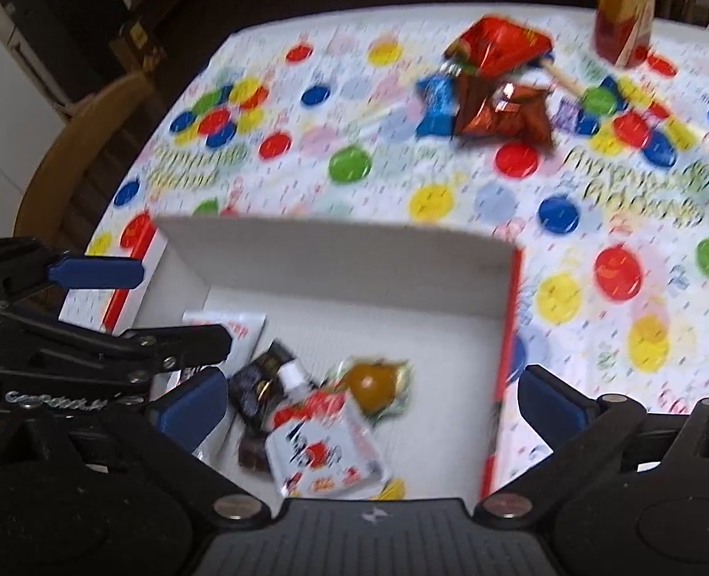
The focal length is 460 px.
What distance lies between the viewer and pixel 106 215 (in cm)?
51.8

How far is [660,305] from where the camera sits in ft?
1.007

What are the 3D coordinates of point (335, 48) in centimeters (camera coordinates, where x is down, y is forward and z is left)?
(-32.1, 56.0, 2.8)

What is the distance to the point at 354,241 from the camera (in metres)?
0.299

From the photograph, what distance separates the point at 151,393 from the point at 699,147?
49.3 centimetres

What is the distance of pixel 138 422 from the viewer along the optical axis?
79 millimetres

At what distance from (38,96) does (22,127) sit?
0.167 m

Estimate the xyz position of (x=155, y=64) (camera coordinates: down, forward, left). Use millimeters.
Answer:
(-1169, 2073, 1073)

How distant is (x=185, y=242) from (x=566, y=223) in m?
0.319

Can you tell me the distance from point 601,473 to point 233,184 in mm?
472

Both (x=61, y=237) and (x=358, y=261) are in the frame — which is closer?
(x=358, y=261)

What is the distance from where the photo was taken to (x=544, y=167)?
394mm

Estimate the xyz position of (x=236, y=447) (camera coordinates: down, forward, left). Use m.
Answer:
(0.127, 0.342, 0.094)

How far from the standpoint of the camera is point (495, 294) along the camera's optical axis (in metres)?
0.307

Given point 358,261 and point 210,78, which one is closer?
point 358,261

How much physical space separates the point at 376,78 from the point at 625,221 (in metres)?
0.330

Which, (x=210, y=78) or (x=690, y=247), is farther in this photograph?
(x=210, y=78)

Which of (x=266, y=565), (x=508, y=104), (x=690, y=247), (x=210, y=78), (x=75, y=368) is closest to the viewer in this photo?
(x=266, y=565)

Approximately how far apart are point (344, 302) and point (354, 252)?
0.259ft

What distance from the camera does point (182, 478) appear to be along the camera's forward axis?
64 mm

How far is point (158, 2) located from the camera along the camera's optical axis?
6.991 feet

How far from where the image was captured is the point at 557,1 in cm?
156.7

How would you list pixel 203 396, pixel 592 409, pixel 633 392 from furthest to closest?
pixel 633 392 > pixel 203 396 > pixel 592 409
